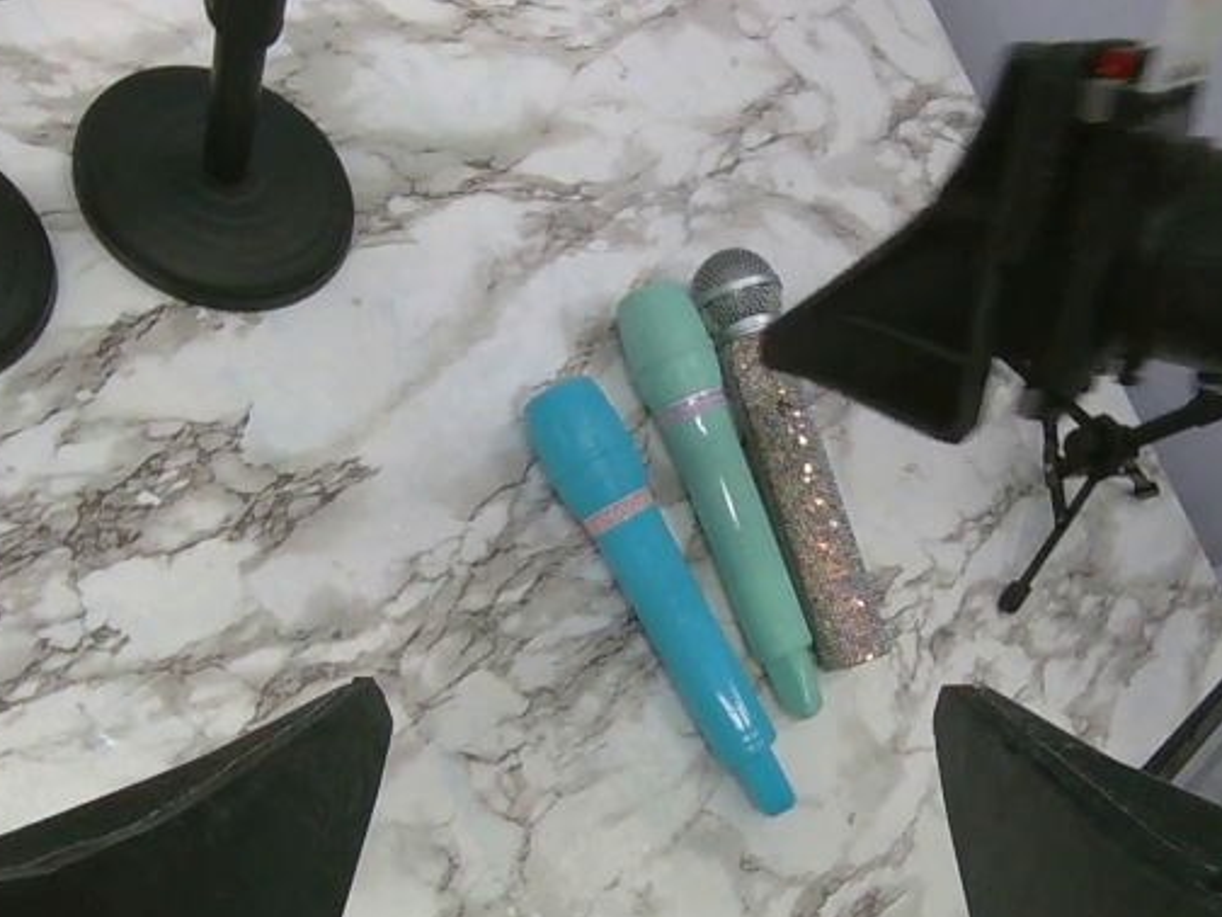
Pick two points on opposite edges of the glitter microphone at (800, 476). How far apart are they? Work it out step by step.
True span ~ 23.0 cm
Edges: (723, 251), (864, 661)
Span in pixels = sqrt((864 - 723)**2 + (661 - 251)**2) = 434 px
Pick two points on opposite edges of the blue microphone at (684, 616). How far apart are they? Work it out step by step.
True span ~ 23.4 cm
Edges: (548, 388), (795, 800)
Span in pixels = sqrt((795 - 548)**2 + (800 - 388)**2) = 480 px
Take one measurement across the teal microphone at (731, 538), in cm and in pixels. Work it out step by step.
True span ~ 22.9 cm
Edges: (646, 287), (791, 712)
Span in pixels = sqrt((791 - 646)**2 + (712 - 287)**2) = 449 px
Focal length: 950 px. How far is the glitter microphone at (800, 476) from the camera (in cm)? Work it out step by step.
Depth = focal length * true span / span in pixels = 950 * 23.0 / 434 = 50.3 cm
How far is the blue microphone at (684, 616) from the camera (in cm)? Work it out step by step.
Depth = focal length * true span / span in pixels = 950 * 23.4 / 480 = 46.3 cm
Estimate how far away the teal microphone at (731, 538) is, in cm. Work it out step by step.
Depth = focal length * true span / span in pixels = 950 * 22.9 / 449 = 48.5 cm
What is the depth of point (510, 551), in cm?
45.0
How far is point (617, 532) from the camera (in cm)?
44.5
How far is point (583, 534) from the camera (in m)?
0.472
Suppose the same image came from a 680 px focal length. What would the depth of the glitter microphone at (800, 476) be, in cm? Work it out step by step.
Depth = focal length * true span / span in pixels = 680 * 23.0 / 434 = 36.0 cm
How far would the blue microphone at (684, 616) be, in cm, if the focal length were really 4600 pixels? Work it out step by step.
Depth = focal length * true span / span in pixels = 4600 * 23.4 / 480 = 224.2 cm
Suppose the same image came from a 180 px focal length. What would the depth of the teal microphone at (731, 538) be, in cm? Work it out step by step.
Depth = focal length * true span / span in pixels = 180 * 22.9 / 449 = 9.2 cm
